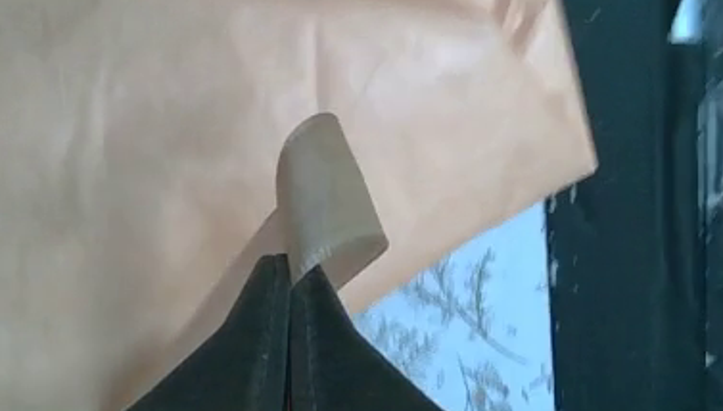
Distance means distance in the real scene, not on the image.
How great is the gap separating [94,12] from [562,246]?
191 mm

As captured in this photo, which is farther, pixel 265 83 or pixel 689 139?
pixel 689 139

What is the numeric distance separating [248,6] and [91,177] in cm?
7.1

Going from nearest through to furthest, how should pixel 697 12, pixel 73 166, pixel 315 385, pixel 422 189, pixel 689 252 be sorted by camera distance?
pixel 315 385
pixel 73 166
pixel 422 189
pixel 697 12
pixel 689 252

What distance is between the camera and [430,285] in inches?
12.56

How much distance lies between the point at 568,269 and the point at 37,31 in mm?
211

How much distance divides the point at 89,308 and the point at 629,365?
0.703 feet

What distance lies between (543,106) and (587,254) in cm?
7.1

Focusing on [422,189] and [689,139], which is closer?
[422,189]

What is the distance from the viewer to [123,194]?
0.251 m

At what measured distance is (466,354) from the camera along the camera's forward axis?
0.331 m

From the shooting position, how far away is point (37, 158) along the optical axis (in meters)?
0.246

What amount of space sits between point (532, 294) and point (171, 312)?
0.142 metres

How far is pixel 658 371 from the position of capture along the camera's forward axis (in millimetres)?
344

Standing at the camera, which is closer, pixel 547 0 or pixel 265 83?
pixel 265 83

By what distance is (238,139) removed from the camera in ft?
0.836

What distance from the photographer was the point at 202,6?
0.244 meters

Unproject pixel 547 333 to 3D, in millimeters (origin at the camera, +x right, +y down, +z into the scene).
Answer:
(73, 50, 333)

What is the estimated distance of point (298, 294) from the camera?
0.123 meters

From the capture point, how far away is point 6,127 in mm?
244

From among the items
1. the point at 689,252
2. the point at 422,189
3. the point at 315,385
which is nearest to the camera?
the point at 315,385

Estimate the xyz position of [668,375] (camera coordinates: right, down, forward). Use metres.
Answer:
(0.124, 0.068, 0.345)

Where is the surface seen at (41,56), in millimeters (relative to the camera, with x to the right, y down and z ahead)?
(-97, -45, 242)
